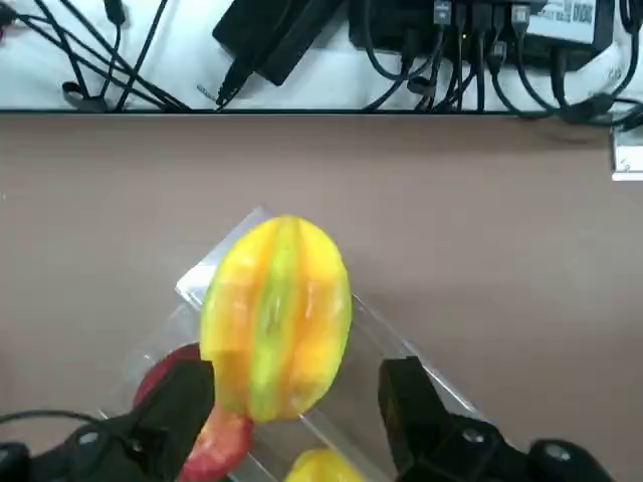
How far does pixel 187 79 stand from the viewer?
15.84 inches

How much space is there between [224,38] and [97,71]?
0.134 meters

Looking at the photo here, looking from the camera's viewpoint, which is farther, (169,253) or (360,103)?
(360,103)

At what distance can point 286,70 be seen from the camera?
39.3 centimetres

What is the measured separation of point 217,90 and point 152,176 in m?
0.111

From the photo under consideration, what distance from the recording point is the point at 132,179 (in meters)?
0.387

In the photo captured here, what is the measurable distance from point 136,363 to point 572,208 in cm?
47.4

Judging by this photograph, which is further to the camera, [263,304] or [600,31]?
[600,31]

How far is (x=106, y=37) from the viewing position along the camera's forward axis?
40.1 cm

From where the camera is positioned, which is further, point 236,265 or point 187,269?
point 187,269

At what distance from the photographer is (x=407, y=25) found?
1.260ft

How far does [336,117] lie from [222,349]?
0.296 m

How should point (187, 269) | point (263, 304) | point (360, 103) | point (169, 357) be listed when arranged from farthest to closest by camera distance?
point (360, 103) → point (187, 269) → point (169, 357) → point (263, 304)

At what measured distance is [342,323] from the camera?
196mm

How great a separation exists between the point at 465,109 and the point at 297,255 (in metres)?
0.321

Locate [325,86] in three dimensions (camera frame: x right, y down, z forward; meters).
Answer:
(0.000, -0.168, 0.412)

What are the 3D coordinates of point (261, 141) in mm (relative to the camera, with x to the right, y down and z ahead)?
(-65, -107, 399)

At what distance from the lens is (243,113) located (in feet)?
1.322

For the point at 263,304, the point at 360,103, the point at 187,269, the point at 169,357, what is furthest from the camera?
the point at 360,103

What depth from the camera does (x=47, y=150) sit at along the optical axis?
385 mm

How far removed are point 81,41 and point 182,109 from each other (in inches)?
4.80

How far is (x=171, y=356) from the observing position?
24.0 centimetres

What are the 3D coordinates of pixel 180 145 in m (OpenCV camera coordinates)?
(-0.147, -0.102, 0.394)
